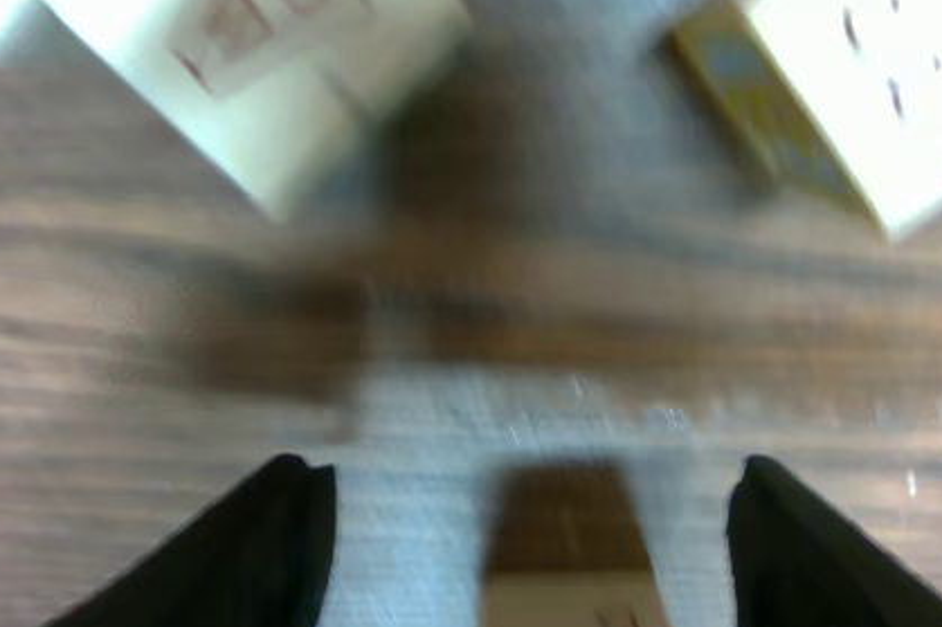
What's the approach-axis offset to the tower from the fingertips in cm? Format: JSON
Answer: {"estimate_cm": 1.2}
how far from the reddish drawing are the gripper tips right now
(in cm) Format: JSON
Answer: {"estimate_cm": 6.6}
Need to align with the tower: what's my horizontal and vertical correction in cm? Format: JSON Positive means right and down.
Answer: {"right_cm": 1.1, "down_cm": 2.5}
